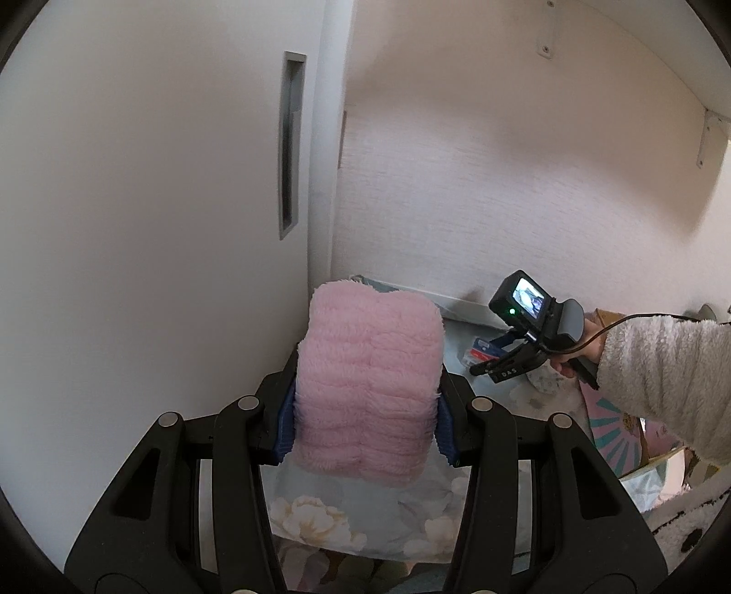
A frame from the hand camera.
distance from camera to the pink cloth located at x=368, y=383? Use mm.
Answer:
Around 85 mm.
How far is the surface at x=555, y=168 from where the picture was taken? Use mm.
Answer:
302 mm or so.
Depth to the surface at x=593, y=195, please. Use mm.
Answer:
Depth: 296 mm.
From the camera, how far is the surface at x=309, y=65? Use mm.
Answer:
It's roughly 249 mm from the lens.
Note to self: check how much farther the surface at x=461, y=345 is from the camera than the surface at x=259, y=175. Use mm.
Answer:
Roughly 200 mm.
